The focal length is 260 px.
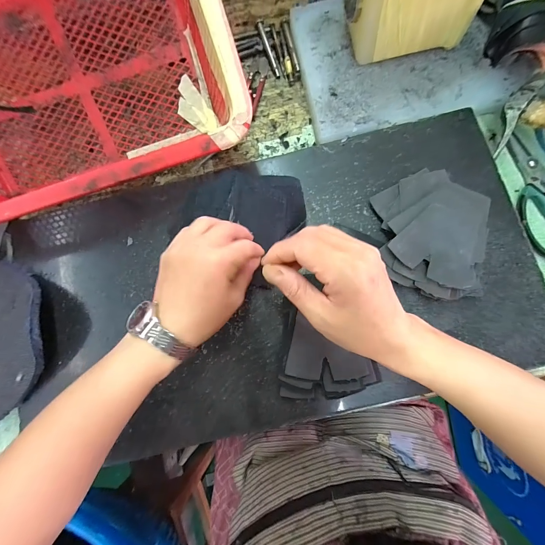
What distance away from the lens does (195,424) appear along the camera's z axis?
11.20 inches

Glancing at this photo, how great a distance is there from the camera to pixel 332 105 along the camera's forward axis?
1.089 ft

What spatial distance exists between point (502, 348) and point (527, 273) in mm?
87

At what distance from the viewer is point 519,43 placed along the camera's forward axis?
10.85 inches

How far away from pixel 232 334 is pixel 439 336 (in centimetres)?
19.8

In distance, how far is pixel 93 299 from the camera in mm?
314

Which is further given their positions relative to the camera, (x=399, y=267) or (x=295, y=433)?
(x=295, y=433)

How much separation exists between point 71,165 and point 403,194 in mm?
448

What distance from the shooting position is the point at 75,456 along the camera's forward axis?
7.83 inches

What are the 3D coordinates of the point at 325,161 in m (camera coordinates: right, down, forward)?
(0.066, -0.138, 0.324)

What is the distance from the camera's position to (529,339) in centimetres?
27.5

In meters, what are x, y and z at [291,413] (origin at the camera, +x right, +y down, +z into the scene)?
(0.020, 0.149, 0.277)

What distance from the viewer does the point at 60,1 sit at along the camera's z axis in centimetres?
31.8

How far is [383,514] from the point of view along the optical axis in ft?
0.818

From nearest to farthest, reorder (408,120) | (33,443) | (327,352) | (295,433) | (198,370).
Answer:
1. (33,443)
2. (327,352)
3. (198,370)
4. (408,120)
5. (295,433)

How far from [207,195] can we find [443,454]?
1.362 feet

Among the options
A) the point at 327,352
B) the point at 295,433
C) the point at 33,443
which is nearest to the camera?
the point at 33,443

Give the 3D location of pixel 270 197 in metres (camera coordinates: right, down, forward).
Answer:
(-0.002, -0.081, 0.282)

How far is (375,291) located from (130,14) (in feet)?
1.461

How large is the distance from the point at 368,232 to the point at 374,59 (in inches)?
8.64

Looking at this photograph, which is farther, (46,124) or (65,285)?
(46,124)

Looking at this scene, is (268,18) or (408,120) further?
(268,18)

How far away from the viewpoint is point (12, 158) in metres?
0.365
